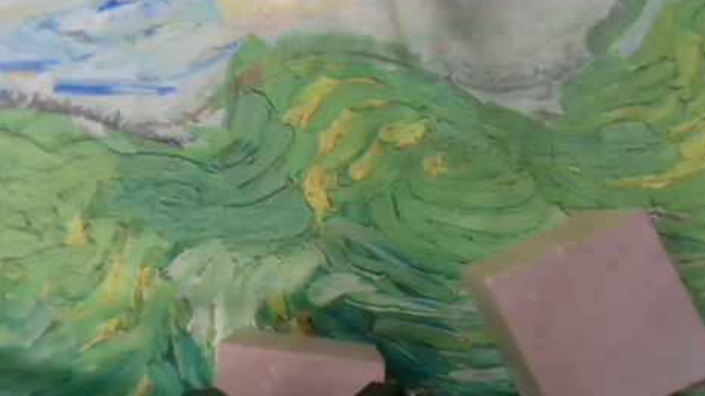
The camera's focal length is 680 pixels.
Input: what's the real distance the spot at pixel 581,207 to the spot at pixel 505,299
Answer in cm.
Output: Approx. 8.0 centimeters
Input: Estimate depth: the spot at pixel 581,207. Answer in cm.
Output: Approx. 28.7 centimeters
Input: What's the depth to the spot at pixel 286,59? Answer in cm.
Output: Approx. 28.9 centimeters
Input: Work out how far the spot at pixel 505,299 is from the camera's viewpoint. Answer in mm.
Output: Approx. 227 millimeters
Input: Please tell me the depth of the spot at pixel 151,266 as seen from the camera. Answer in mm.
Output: Approx. 283 millimeters
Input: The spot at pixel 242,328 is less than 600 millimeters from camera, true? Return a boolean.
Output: True
